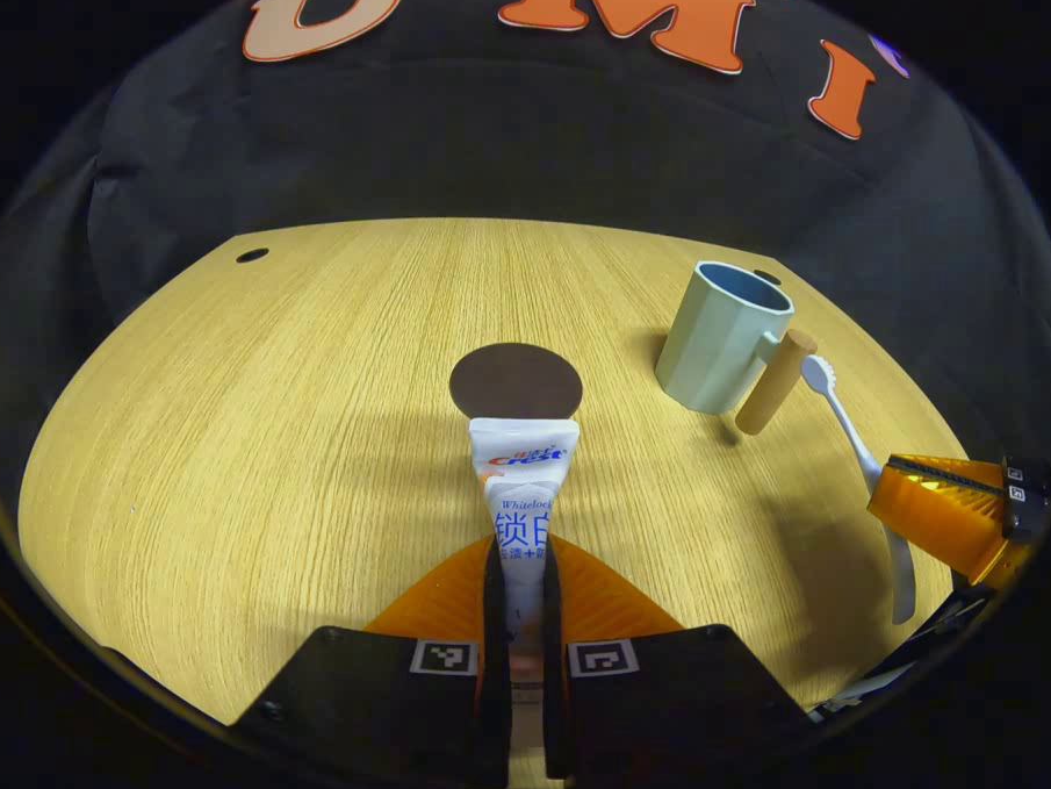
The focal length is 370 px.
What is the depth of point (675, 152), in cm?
52.2
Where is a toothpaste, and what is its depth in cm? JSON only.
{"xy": [522, 485], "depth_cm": 14.2}
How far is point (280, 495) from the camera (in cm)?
18.6
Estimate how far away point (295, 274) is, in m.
0.42
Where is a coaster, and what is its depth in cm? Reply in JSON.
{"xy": [516, 381], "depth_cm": 28.7}
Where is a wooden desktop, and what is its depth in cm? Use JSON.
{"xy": [242, 444], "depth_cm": 21.0}
